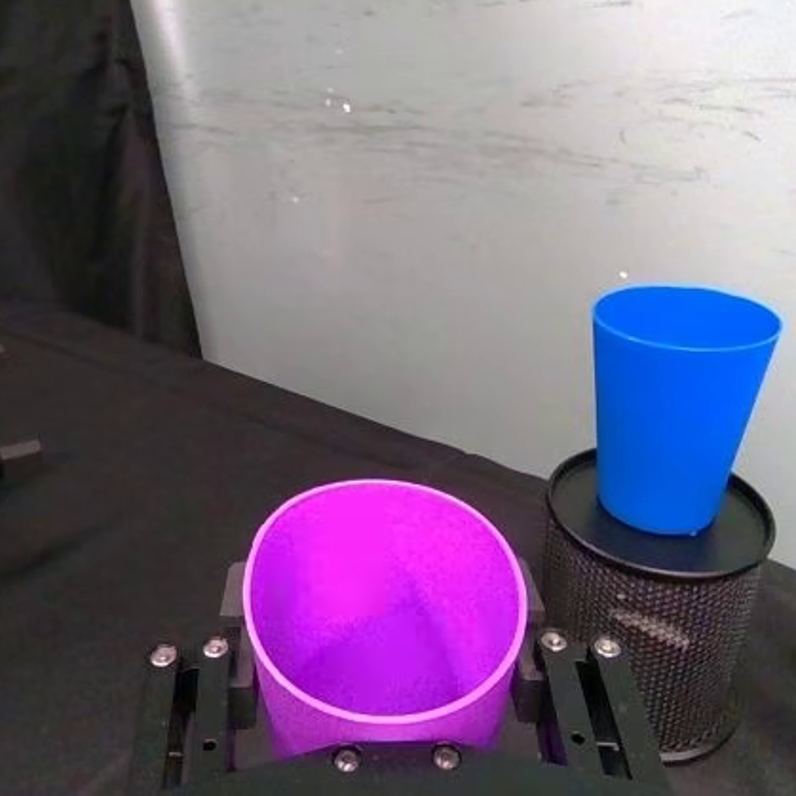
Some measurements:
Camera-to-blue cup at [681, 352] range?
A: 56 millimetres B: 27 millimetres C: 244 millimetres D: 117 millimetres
C
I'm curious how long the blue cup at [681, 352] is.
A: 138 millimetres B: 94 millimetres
B
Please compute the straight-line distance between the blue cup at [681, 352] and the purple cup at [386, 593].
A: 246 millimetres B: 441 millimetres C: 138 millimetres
C
